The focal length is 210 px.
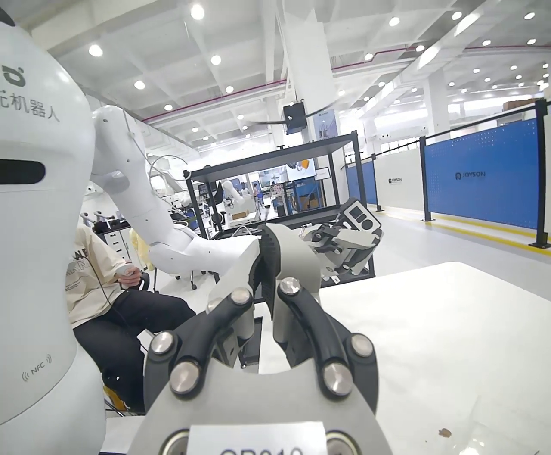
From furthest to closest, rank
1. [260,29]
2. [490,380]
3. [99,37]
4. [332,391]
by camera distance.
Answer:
1. [260,29]
2. [99,37]
3. [490,380]
4. [332,391]

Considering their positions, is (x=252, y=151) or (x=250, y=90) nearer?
(x=250, y=90)

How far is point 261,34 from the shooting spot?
281.9 cm

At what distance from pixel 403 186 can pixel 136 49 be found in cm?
369.9

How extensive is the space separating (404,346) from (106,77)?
4309mm

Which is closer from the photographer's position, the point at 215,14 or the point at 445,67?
the point at 215,14

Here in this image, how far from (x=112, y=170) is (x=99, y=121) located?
85mm

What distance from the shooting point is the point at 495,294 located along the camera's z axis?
1.345ft

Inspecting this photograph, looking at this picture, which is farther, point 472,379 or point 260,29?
point 260,29

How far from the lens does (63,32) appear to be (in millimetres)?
1952

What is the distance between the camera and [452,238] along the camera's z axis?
1656 mm

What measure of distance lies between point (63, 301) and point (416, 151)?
2.561 metres

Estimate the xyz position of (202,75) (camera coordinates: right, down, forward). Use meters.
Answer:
(-1.098, -2.376, 3.398)

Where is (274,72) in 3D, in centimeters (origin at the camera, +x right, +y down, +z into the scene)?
(9.6, -257.2, 359.4)

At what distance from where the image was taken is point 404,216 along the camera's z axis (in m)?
2.323

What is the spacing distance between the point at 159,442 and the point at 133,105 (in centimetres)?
483.3

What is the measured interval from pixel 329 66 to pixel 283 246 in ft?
10.271

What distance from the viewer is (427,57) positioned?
328.1 centimetres

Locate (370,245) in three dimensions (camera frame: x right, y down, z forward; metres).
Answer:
(0.119, 0.029, 0.248)

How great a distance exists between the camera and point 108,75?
2903 millimetres

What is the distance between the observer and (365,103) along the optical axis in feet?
13.263

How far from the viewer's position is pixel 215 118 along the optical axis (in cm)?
416.3

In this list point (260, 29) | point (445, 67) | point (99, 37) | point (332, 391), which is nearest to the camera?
point (332, 391)
